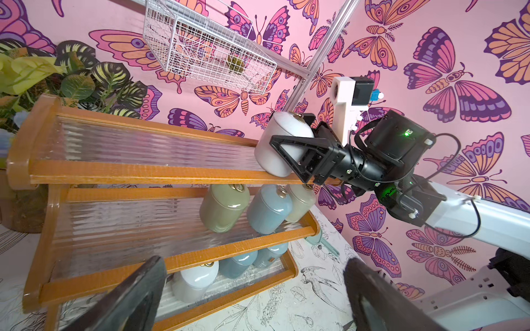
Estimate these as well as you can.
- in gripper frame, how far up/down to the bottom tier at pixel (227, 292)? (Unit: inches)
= down: 14.0
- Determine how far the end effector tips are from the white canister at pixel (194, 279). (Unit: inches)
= 11.7
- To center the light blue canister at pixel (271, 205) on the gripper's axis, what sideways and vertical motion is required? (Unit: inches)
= right: 1.1, then down: 5.5
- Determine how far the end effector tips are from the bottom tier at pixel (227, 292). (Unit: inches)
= 16.1
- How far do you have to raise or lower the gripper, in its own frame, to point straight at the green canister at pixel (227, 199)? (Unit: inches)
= down: 4.0
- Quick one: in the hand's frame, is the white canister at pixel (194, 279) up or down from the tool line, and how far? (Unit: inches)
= down: 9.3
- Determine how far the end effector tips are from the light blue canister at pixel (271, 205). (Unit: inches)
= 10.3
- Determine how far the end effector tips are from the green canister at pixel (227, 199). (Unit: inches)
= 8.6
